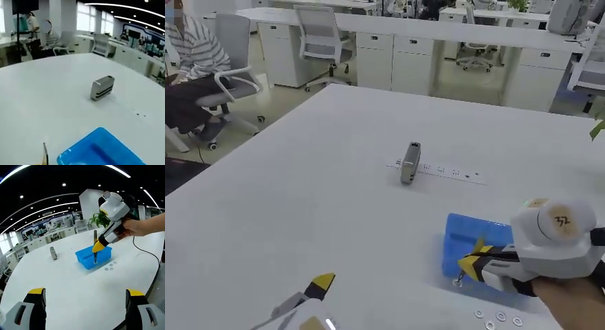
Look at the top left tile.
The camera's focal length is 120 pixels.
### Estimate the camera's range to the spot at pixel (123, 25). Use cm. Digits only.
663.6

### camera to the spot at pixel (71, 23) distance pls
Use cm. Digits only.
481.8

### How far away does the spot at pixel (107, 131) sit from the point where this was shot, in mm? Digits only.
229

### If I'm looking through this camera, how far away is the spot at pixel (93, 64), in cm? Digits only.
82.8

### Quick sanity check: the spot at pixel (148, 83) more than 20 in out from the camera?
Yes

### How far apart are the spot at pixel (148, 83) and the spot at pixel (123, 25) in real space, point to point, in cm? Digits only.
724.9

